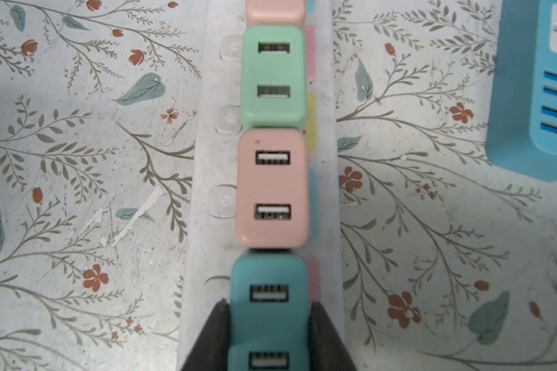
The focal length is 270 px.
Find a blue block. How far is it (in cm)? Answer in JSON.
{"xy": [269, 365], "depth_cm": 8.2}
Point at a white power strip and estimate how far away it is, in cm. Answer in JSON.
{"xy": [216, 247], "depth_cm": 13.3}
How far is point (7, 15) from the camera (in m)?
0.197
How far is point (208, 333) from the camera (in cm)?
7.7
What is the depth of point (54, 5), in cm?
19.9
